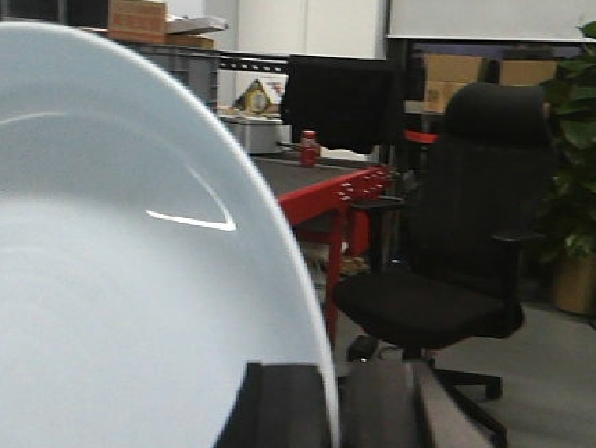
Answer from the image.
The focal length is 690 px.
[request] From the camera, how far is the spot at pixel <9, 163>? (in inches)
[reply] 7.5 inches.
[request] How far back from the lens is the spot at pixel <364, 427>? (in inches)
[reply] 3.9 inches.
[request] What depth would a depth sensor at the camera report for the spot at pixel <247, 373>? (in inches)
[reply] 4.4 inches.
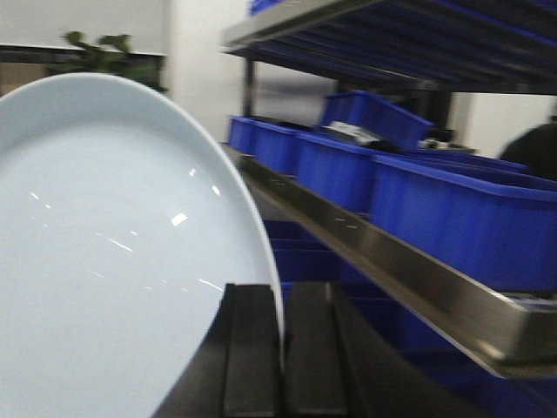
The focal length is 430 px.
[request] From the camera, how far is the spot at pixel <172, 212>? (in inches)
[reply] 6.8 inches.
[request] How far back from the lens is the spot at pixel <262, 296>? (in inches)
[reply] 4.2 inches.
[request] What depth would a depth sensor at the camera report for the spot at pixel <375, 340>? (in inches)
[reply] 3.5 inches.
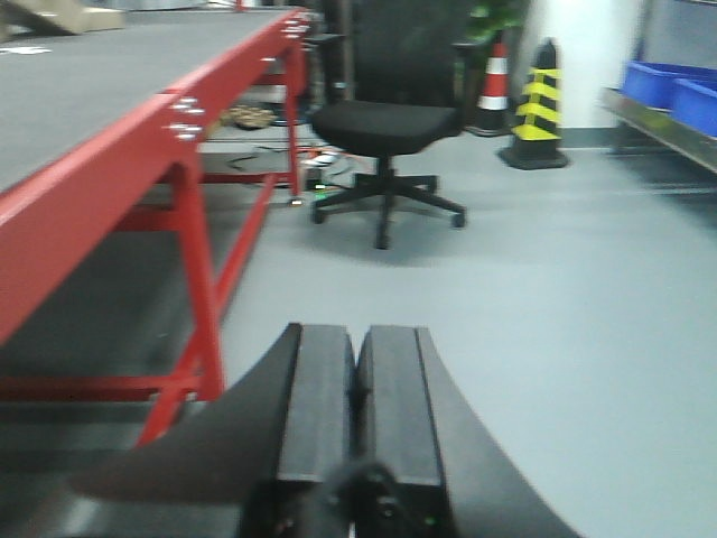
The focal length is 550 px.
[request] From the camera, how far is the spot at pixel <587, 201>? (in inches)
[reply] 94.0 inches.
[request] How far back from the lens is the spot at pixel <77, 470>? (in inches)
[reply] 45.4 inches.
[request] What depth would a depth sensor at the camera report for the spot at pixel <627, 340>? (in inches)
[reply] 60.6 inches.
